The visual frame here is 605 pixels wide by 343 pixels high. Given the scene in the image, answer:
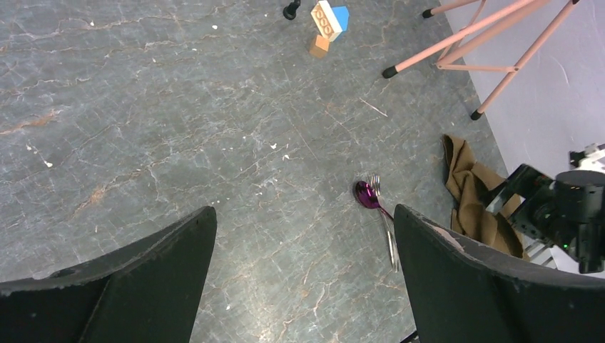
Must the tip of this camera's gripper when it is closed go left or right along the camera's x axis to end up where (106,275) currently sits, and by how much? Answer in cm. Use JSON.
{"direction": "left", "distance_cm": 4.4}

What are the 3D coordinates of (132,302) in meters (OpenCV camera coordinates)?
(-0.044, 0.033, 0.077)

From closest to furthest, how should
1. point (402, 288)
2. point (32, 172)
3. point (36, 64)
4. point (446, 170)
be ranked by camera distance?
point (32, 172)
point (36, 64)
point (402, 288)
point (446, 170)

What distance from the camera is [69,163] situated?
1.104ft

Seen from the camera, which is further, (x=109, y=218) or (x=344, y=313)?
(x=344, y=313)

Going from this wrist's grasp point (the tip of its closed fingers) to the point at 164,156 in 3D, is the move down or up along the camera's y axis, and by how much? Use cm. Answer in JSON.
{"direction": "up", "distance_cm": 3.8}

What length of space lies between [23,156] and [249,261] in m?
0.272

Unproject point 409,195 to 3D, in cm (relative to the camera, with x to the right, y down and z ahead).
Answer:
(19.0, 4.2, 57.4)

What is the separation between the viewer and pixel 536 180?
50.1cm

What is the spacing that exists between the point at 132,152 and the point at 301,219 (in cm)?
23.9

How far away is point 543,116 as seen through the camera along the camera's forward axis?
2.306 ft

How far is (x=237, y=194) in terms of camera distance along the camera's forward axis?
0.419 meters

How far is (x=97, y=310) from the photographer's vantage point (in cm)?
6.5

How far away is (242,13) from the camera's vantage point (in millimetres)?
495

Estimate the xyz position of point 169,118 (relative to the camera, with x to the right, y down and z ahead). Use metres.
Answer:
(-0.180, -0.070, 0.400)

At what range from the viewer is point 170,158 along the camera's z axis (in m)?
0.389

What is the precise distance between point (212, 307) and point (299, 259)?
13.0cm

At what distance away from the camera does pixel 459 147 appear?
66.3 cm

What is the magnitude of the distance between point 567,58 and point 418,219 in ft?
2.563

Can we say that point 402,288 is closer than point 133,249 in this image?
No

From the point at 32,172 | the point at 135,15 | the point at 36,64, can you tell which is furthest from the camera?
the point at 135,15

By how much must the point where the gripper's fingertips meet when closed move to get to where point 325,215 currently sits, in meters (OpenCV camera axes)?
(0.030, 0.047, 0.328)

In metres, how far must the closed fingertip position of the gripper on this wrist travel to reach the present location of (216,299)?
0.284

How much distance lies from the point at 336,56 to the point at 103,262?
1.830ft

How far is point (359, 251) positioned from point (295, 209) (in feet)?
0.426

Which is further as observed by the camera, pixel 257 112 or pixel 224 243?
pixel 257 112

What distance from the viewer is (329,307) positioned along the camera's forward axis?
0.443 m
